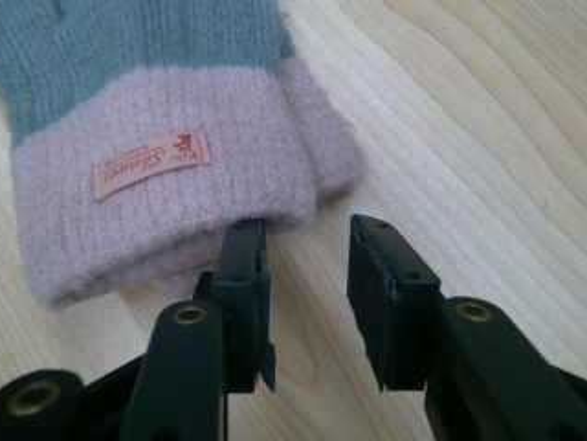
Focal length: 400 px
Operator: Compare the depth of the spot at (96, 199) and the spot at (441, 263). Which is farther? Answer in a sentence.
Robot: For the spot at (96, 199) versus the spot at (441, 263), the deeper object is the spot at (441, 263).
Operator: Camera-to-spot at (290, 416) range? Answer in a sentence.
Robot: The camera is separated from the spot at (290, 416) by 12.6 centimeters.
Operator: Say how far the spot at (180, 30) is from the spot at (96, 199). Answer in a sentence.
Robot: The actual distance between the spot at (180, 30) and the spot at (96, 199) is close to 6.6 centimeters.
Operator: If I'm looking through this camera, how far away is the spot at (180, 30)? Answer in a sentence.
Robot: The estimated depth of the spot at (180, 30) from the camera is 13.2 centimeters.
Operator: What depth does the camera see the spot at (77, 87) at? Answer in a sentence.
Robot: The spot at (77, 87) lies at roughly 13.0 centimeters from the camera.
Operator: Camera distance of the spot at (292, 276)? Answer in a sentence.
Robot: The camera's distance to the spot at (292, 276) comes out to 13.6 centimeters.
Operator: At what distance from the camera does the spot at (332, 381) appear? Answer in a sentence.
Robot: The spot at (332, 381) lies at roughly 12.9 centimeters from the camera.
